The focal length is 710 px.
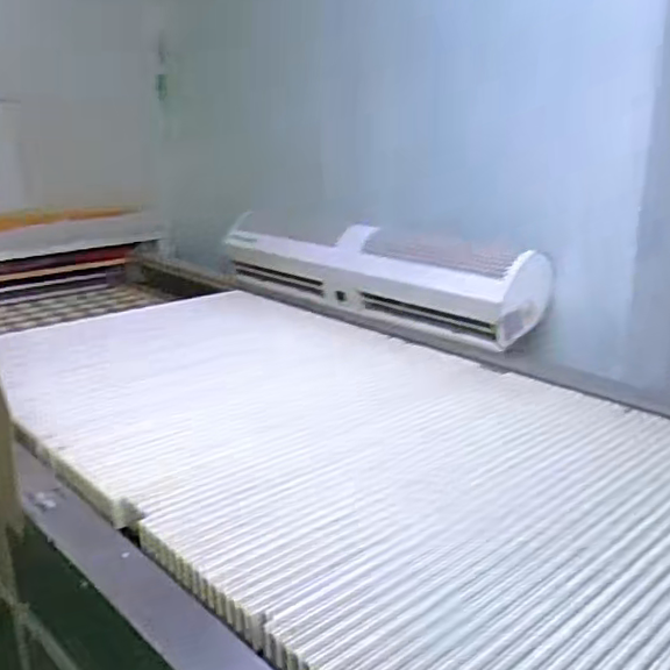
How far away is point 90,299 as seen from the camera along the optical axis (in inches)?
91.70

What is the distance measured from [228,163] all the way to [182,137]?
204 mm

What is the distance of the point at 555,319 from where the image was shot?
4.856 feet

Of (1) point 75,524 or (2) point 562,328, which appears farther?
(2) point 562,328

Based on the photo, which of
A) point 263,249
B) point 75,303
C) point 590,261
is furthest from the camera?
point 75,303

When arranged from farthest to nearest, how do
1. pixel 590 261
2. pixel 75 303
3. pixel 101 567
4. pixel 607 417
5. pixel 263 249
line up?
pixel 75 303
pixel 263 249
pixel 590 261
pixel 607 417
pixel 101 567

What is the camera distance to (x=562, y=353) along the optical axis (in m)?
1.463

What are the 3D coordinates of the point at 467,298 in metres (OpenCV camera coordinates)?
(0.268, -0.074, 1.440)

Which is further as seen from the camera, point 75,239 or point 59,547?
point 75,239

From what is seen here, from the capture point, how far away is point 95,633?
74.4 centimetres

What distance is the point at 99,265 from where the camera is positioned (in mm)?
2590

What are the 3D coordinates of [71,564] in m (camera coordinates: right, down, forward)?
(-0.278, 0.243, 0.751)

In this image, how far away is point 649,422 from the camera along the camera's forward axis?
113.0cm

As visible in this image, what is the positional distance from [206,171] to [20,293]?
2.601ft

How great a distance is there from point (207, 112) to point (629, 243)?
1718mm

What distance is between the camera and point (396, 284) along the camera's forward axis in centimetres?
160.0

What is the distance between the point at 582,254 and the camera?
4.899 ft

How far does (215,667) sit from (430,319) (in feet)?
3.421

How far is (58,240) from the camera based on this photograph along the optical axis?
2586 millimetres

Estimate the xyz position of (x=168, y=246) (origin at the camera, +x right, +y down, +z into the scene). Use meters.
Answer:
(-0.582, -0.310, 2.475)

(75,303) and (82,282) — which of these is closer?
(75,303)

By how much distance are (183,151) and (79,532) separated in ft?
6.800

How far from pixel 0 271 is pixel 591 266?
6.585 ft
